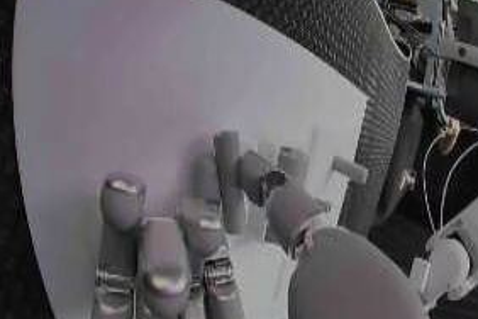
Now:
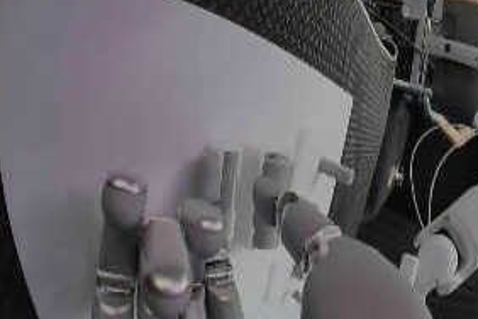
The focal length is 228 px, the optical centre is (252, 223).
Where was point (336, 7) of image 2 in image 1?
[351, 6]
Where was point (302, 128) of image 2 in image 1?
[317, 124]
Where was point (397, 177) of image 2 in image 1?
[409, 180]
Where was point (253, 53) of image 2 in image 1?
[270, 47]
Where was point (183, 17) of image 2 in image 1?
[203, 8]
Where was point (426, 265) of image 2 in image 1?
[437, 269]
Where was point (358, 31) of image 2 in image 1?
[373, 31]
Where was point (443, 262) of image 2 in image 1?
[454, 267]
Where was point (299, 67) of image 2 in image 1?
[315, 63]
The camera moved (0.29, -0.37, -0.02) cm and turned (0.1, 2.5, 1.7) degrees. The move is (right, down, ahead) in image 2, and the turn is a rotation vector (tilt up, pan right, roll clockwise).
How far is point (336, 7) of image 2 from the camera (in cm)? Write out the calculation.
Same point in image 1: (351, 6)
Lens distortion: too large to triangulate
Depth by eye ≈ 20.8 cm
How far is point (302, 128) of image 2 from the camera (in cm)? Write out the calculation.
Same point in image 1: (317, 124)
Lens distortion: too large to triangulate
Depth by eye ≈ 21.8 cm
